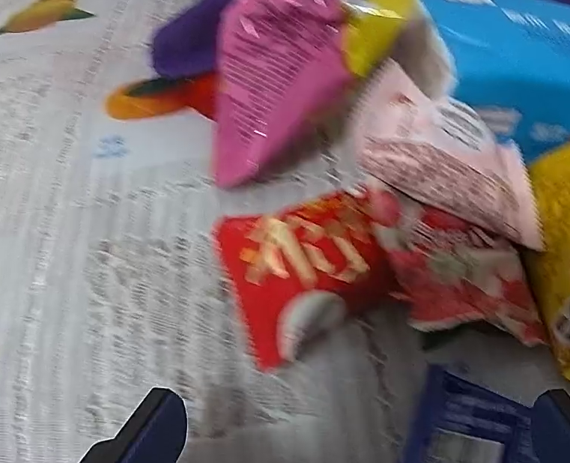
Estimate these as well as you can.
What's the distance to the point at x=329, y=198 from the camera position?
[1] 15.6 cm [2] 31.3 cm
1
Where along the depth axis is the point at x=43, y=70, counting from the camera?
[1] 49.1 cm [2] 24.1 cm
2
Check if the point at x=186, y=91 is closer to camera than the point at x=113, y=327.
[1] Yes [2] No
2
What is the true 3D distance from the point at x=40, y=312 to the point at x=186, y=91?
[1] 12.8 cm [2] 6.6 cm [3] 3.4 cm
1
From the camera, how far is the point at x=36, y=100?
[1] 10.8 cm [2] 15.6 cm [3] 7.5 cm [4] 22.5 cm
4
